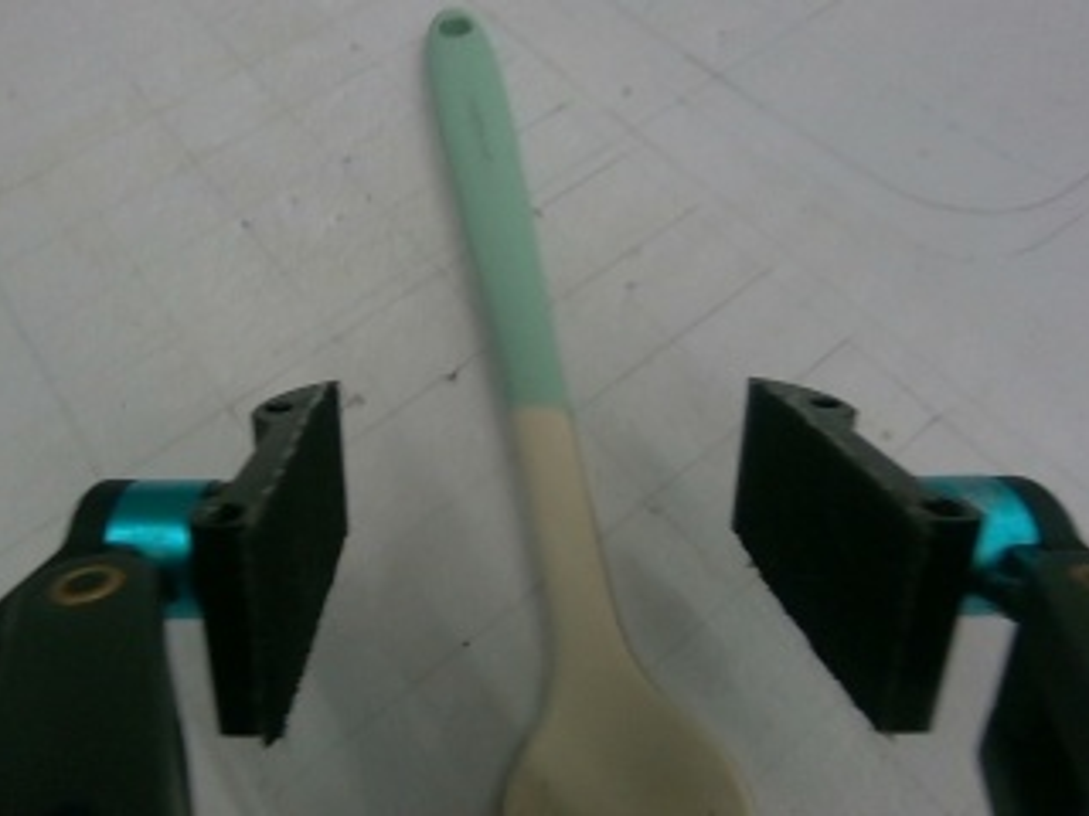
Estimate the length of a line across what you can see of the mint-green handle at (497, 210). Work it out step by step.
Real size ≈ 1.3 cm
Edges: (465, 218), (528, 203)
Size in the image = √((528 - 465)² + (218 - 203)²) = 65 px
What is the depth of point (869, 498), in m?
0.07
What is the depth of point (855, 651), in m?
0.07
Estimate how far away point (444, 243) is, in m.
0.15
